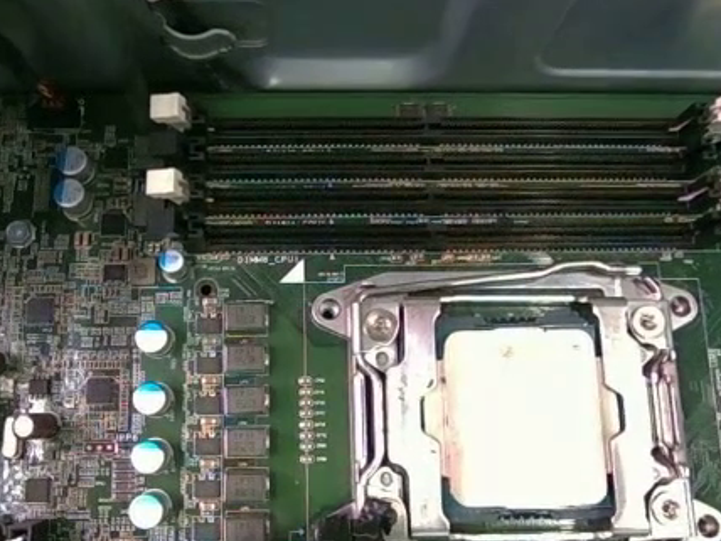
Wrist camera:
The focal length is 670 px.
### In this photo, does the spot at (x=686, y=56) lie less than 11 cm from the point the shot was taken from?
no

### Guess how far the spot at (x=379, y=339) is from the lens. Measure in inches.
Estimated at 6.7 in.

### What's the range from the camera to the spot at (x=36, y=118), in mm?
Its depth is about 181 mm.

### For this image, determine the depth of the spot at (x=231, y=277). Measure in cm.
I'd say 17.7 cm.

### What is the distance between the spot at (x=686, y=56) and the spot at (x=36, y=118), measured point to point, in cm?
About 18.0 cm apart.

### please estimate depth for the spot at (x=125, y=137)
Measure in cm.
That's 18.3 cm.

